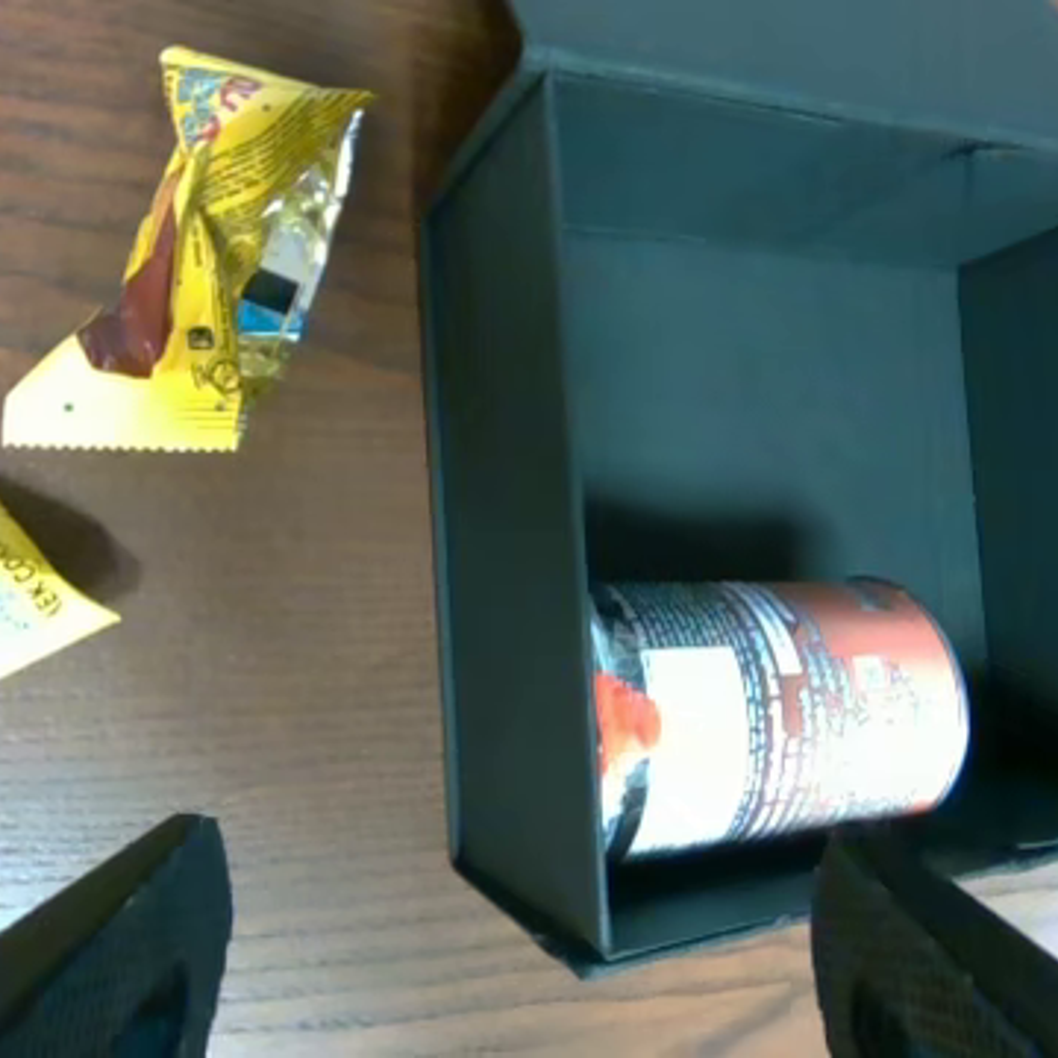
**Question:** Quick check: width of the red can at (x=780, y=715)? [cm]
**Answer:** 5.8 centimetres

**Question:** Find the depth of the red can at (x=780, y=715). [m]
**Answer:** 0.213 metres

